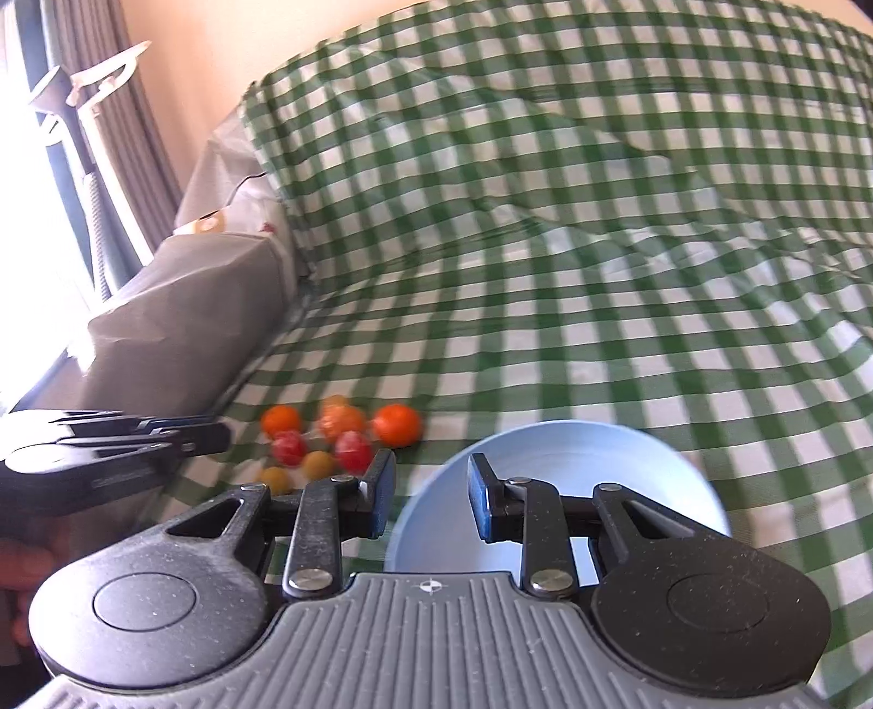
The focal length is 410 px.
Q: To end up at the tan round fruit at (x=316, y=466), does the green-and-white checked cloth at (x=595, y=210) have to move farther from the camera or closer to it?
A: closer
Q: Hey, the place where the orange fruit at (x=395, y=422) is: how would the pale blue plate at (x=435, y=538) have to move to get there, in the camera's left/right, up/down and forward/back? Measure in m.
A: left: 0.031, up: 0.064, forward: 0.082
Q: Does the pale blue plate at (x=435, y=538) need to move down or up in the image so that it reaches the green-and-white checked cloth at (x=595, y=210)?
A: up
Q: To put the green-and-white checked cloth at (x=595, y=210) where the pale blue plate at (x=435, y=538) is, should it go right or left in the photo?
A: left
Q: Compared to the green-and-white checked cloth at (x=595, y=210), does the tan round fruit at (x=316, y=466) lie to the left or the right in this wrist-camera image?
A: left
Q: Is the orange fruit at (x=395, y=422) more than 0.095 m wide from edge to edge? True or false?
A: False.
